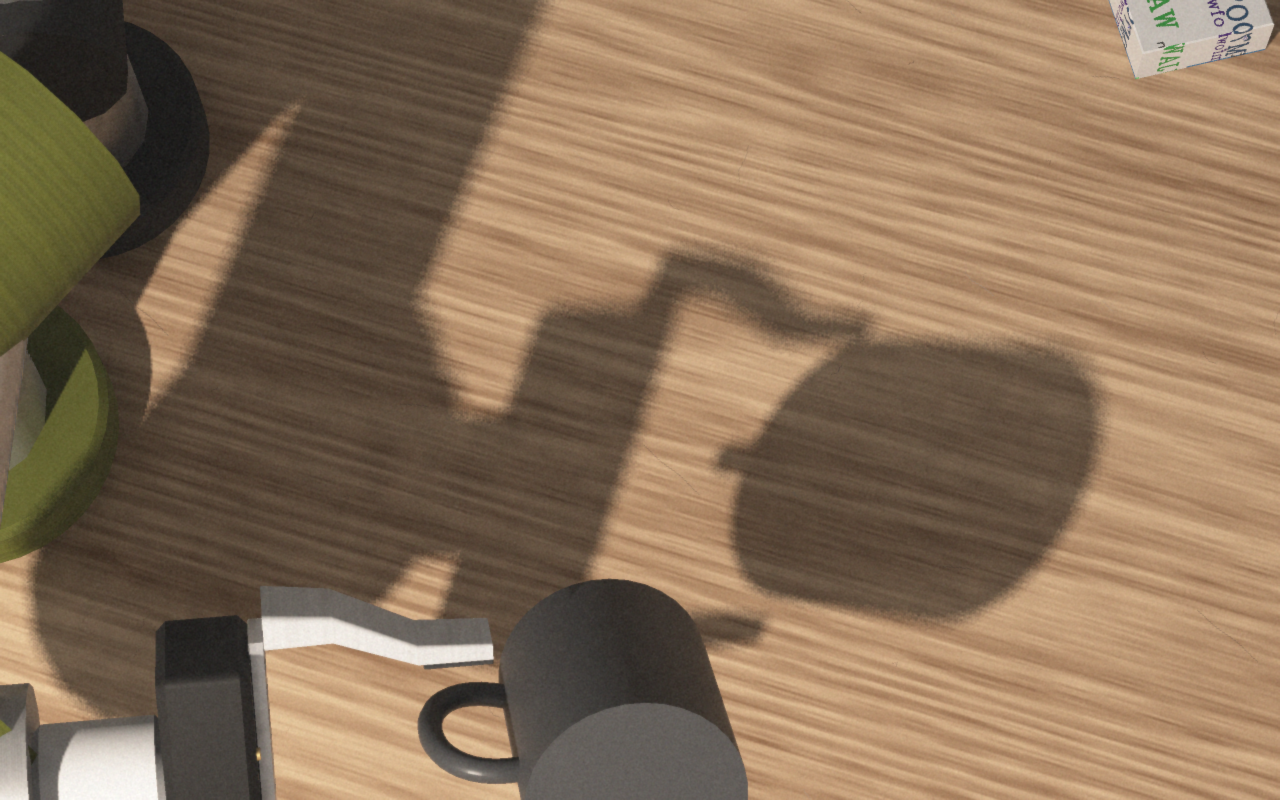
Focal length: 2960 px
Please report the distance between the lens and the mug located at 600,703. (in feet) Tell me briefly. Answer: About 3.7 ft.
Depth estimate for the point at 989,93, please. (in feet) Tell me briefly. Answer: Roughly 4.9 ft from the viewpoint.
Does the point at 30,172 lie farther from the camera than the point at 1221,453? Yes or no? Answer: no
Quick one: depth of the point at 59,285? (in feet) Answer in a sentence. Answer: I'd say 3.6 ft.
